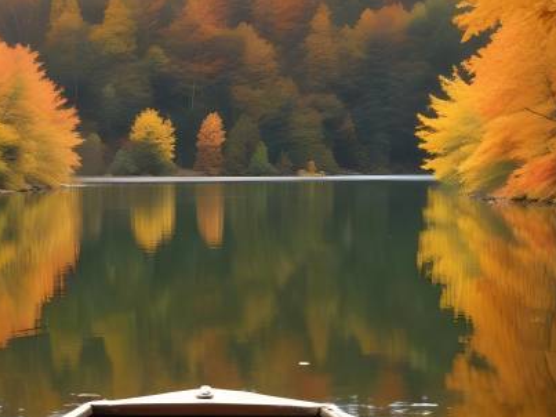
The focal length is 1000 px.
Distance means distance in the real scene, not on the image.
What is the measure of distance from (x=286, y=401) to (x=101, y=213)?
82.7 feet

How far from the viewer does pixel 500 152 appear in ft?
113

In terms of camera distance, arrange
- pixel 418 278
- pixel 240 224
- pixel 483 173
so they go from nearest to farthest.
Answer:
1. pixel 418 278
2. pixel 240 224
3. pixel 483 173

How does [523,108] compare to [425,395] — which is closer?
[425,395]

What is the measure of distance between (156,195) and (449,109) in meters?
13.4

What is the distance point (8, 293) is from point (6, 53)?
38528mm

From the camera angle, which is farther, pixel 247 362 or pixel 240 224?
pixel 240 224

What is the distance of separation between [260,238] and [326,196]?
2292 centimetres

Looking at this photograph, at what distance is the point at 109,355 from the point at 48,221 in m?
17.1

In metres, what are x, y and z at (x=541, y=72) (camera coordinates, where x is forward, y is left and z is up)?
(30.26, -7.85, 4.05)

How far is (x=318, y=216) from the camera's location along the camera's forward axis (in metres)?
29.9

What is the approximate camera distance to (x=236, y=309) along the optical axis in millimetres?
12098

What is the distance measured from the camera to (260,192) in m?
49.0

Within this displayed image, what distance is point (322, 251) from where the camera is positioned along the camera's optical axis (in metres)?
19.1

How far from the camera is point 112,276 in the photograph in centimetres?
1486

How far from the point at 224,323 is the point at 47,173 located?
42042 millimetres

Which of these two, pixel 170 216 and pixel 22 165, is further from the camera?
pixel 22 165

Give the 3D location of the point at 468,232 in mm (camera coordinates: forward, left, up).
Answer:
(22919, -4307, -548)

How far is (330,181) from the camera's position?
2837 inches

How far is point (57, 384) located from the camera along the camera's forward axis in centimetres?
806

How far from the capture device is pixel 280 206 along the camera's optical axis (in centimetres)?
3595

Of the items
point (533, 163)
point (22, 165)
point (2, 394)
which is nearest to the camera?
point (2, 394)

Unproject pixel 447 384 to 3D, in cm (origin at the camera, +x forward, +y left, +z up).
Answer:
(826, -138, -144)
